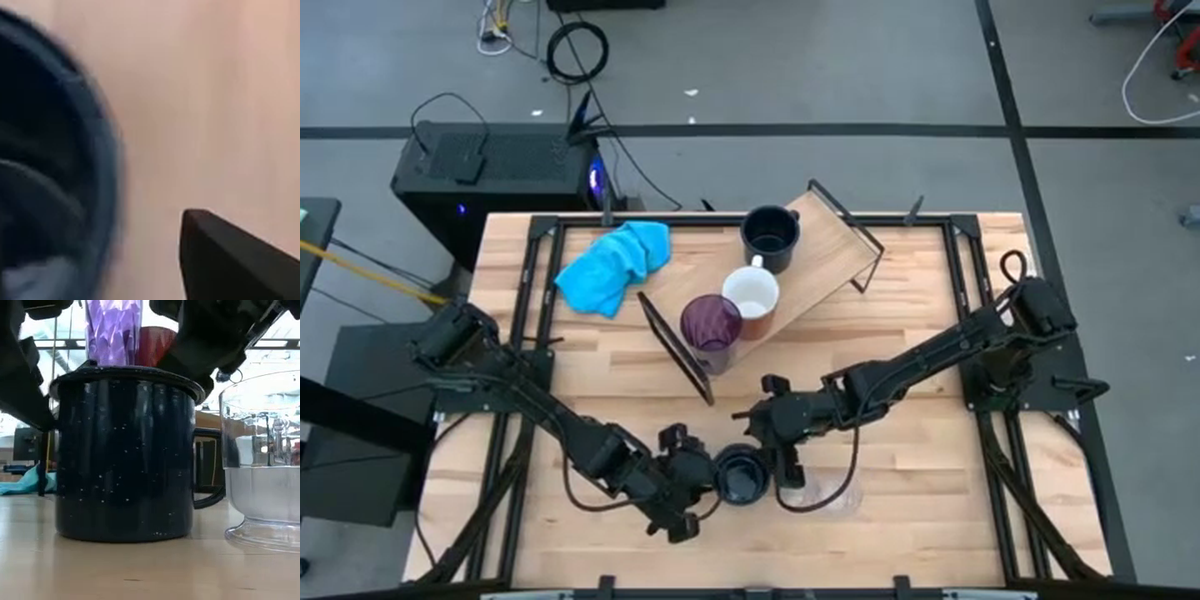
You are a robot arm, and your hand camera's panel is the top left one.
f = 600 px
1. Depth to the spot at column 91, row 75, please.
Around 9.2in.
2. Estimate the distance from the camera to the spot at column 267, row 174.
Roughly 8.7in.
3. How much farther from the camera is the spot at column 149, row 47 than the spot at column 6, row 167?
About 1.6in further away.
